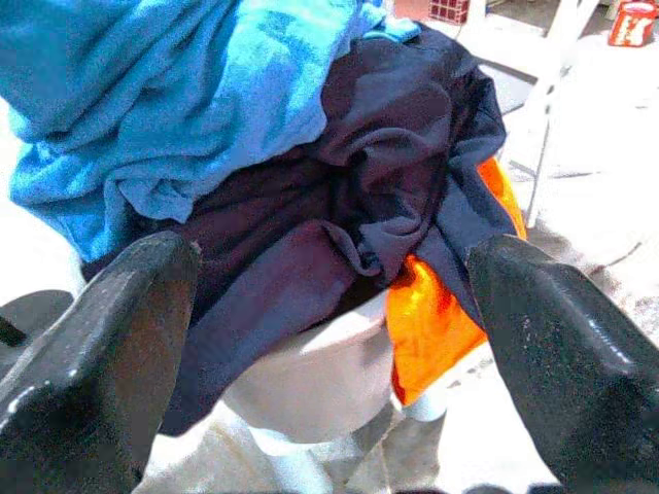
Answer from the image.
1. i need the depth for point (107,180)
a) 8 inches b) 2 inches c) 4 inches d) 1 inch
a
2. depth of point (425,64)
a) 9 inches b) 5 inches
a
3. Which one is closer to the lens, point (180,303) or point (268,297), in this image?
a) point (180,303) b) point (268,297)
a
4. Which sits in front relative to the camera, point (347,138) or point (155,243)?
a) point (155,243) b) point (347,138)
a
